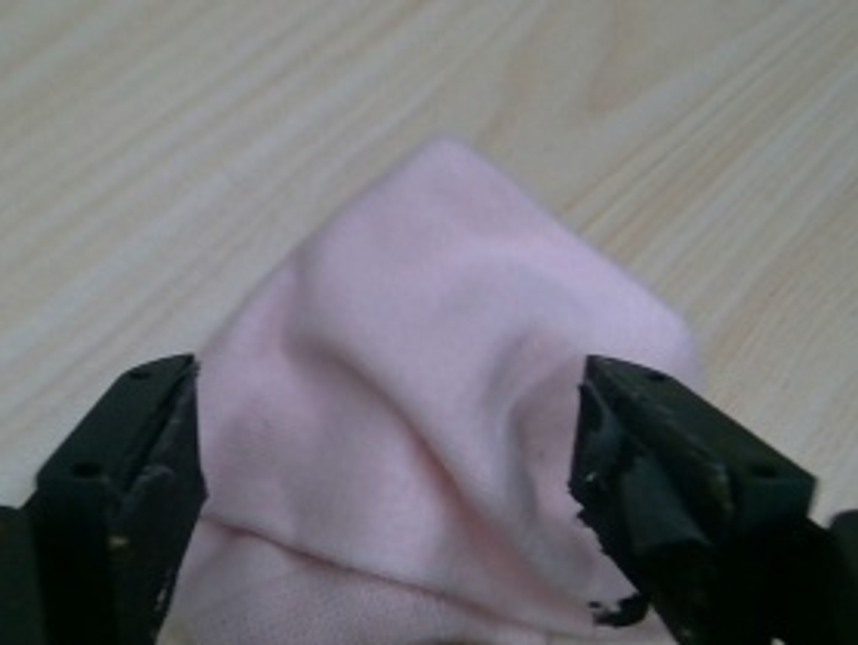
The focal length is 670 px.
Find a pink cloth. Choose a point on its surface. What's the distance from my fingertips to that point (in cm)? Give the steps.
Where the fingertips would meet: pixel (390, 415), depth ~ 11.4 cm
Pink cloth: pixel (390, 541), depth ~ 9.9 cm
Forward = object depth - fingertip depth = 9.9 - 11.4 = -1.5 cm
Right of the fingertips ~ -0.1 cm
Down from the fingertips ~ 1.8 cm
Distance = sqrt(forward**2 + right**2 + down**2) = sqrt((-1.5)**2 + (-0.1)**2 + 1.8**2) = 2.3 cm
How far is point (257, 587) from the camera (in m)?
0.11
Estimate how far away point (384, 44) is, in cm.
16.4
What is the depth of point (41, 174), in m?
0.15
